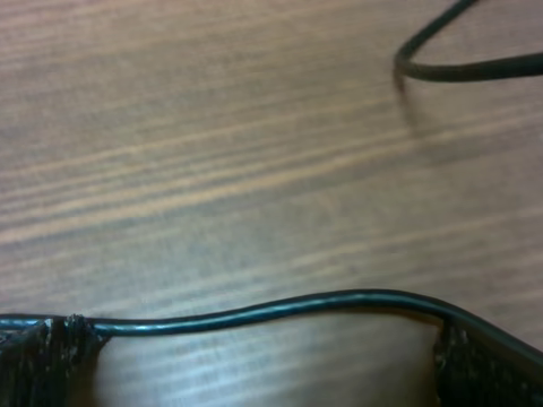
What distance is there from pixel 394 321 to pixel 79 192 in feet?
0.351

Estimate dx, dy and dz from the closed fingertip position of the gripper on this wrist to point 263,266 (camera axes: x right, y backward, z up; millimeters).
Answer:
(1, -15, 16)

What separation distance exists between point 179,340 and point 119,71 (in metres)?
0.110

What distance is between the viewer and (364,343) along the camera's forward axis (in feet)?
0.327

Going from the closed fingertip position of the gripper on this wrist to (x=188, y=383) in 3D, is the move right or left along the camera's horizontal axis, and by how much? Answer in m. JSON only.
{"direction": "left", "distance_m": 0.018}

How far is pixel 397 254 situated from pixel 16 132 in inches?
5.60

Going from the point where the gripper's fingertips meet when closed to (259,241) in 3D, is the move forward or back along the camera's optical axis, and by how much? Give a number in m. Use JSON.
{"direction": "forward", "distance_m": 0.018}

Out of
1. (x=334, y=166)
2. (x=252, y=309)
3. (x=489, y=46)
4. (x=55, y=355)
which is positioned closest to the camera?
(x=55, y=355)

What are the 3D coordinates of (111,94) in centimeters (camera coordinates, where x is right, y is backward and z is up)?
(-6.3, -14.2, 4.3)

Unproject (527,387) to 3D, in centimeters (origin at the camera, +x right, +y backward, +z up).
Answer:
(4.5, -6.5, -3.2)

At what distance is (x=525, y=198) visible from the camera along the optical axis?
0.392 feet

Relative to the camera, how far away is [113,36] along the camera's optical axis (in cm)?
15.8

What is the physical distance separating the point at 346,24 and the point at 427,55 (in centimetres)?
3.6

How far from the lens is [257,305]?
0.103m

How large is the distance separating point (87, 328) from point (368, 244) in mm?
84

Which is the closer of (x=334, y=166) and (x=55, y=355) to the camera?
(x=55, y=355)

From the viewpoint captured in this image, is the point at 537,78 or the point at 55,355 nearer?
the point at 55,355

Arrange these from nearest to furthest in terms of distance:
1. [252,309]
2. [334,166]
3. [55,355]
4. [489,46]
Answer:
[55,355], [252,309], [334,166], [489,46]

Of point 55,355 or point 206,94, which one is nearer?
point 55,355

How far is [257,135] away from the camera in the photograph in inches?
5.20

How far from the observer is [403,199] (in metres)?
0.120

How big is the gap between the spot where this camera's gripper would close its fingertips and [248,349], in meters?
0.007

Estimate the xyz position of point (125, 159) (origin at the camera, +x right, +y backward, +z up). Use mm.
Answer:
(-52, -128, 15)

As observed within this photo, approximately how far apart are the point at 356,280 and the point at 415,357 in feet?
0.081

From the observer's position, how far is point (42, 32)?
16.0 centimetres

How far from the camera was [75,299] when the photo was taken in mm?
105

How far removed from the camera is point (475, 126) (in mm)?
133
